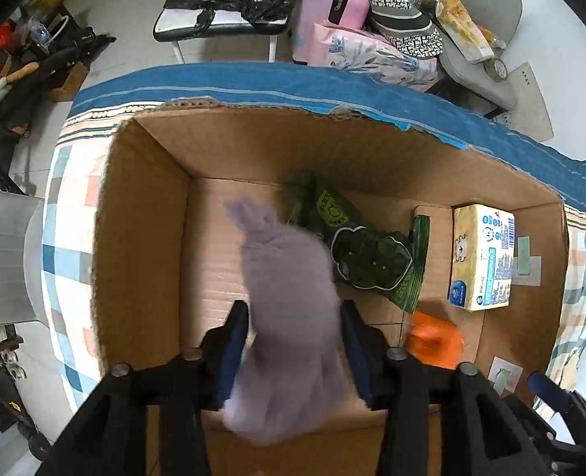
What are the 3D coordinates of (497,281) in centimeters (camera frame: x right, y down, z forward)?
(18.6, 3.9, 17.0)

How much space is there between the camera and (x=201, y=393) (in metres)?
0.060

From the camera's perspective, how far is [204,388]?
0.204ft

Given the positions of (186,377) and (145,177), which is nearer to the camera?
(186,377)

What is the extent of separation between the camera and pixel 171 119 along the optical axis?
0.102 meters

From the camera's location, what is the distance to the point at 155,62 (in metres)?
0.906

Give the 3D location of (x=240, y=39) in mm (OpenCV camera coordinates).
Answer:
(-259, -980, 935)

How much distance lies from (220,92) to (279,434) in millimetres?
255

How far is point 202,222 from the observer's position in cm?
19.5

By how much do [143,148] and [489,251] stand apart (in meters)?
0.266

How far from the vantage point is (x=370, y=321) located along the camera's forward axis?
0.211 metres

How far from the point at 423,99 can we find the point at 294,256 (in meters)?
0.249

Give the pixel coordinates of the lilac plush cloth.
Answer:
[289,313]

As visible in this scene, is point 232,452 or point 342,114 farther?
point 232,452

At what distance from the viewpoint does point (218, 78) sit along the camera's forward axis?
0.201m

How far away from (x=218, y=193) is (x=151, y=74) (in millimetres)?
166

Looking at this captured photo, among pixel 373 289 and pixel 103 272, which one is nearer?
pixel 103 272

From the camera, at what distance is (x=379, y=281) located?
16.7 cm
